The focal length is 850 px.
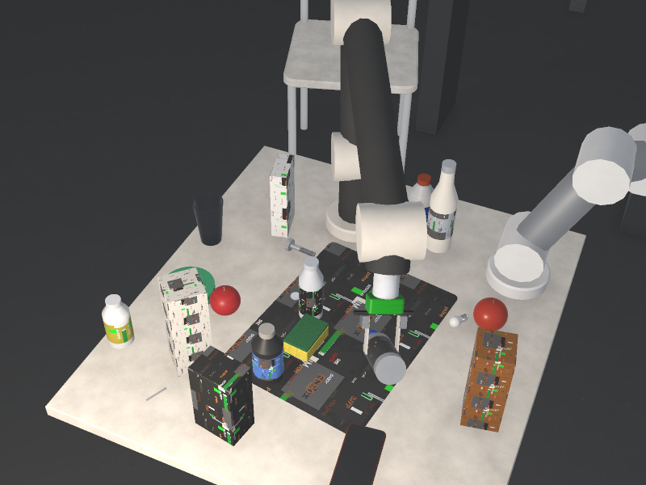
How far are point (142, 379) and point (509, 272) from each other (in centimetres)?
78.5

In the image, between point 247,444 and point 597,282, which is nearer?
point 247,444

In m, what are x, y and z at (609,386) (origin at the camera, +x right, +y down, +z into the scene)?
(0.818, 0.412, 2.435)

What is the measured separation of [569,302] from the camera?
2.678 meters

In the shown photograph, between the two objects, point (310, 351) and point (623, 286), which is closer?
point (310, 351)

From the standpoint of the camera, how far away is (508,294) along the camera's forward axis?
182.4 cm

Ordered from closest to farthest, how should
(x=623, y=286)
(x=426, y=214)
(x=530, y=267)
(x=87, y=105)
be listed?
(x=530, y=267) → (x=426, y=214) → (x=623, y=286) → (x=87, y=105)

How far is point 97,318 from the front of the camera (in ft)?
8.521

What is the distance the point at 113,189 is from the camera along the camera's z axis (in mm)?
3058

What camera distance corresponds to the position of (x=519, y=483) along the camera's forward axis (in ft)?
7.206

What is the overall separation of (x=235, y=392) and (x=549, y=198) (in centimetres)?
73.1

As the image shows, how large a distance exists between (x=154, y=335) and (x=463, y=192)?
64.12 inches

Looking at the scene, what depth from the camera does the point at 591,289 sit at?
2722mm

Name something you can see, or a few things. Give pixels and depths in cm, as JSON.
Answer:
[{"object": "box", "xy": [222, 394], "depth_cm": 145.6}]

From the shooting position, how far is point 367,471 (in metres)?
1.501

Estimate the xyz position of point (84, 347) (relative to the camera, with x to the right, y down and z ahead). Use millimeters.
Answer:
(-703, 308, 2511)

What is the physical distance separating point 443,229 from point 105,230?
4.666 feet

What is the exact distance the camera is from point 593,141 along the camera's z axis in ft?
5.265
